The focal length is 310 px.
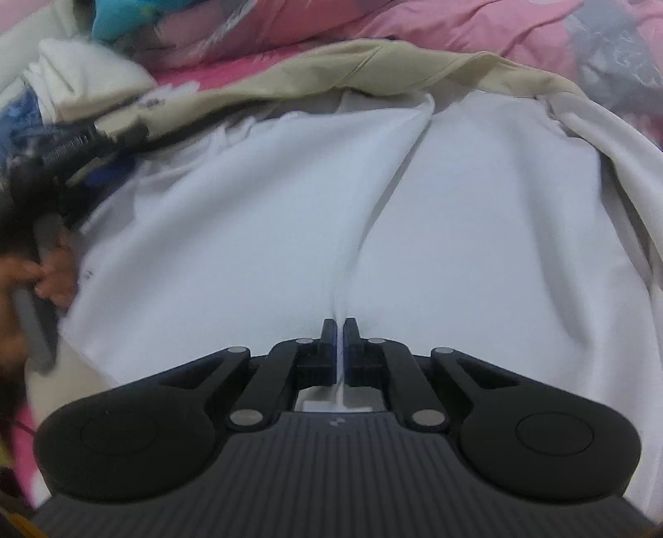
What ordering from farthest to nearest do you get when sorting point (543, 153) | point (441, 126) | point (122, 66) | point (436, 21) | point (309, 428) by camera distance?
point (122, 66) > point (436, 21) > point (441, 126) > point (543, 153) > point (309, 428)

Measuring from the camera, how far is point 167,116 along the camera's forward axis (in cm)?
22.9

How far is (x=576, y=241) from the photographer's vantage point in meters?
0.143

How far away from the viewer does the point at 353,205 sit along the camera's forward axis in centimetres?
17.2

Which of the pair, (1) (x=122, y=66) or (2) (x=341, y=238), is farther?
(1) (x=122, y=66)

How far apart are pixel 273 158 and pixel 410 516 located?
0.650 ft

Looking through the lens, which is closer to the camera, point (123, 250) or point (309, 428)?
point (309, 428)

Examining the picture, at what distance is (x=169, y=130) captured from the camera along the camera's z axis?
24.0 centimetres

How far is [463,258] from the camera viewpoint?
14.5cm

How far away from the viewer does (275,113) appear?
261mm

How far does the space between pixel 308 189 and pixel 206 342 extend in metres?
0.106

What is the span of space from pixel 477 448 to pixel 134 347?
16.2cm

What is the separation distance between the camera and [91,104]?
368 millimetres

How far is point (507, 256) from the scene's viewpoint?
14.1 cm

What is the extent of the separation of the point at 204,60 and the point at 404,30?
13.59 inches

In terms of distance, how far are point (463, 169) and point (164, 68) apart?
2.026 feet

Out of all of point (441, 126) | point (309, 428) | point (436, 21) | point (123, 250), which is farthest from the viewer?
point (436, 21)

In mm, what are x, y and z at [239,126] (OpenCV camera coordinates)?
(-87, -118, 250)

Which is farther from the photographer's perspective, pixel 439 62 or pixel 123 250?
pixel 439 62

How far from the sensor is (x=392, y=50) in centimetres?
23.5

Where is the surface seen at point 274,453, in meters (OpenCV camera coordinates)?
(-0.011, 0.034, 0.045)

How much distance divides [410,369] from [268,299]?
0.291 ft

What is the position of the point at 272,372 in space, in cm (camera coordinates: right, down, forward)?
(-1.6, 3.0, 7.5)
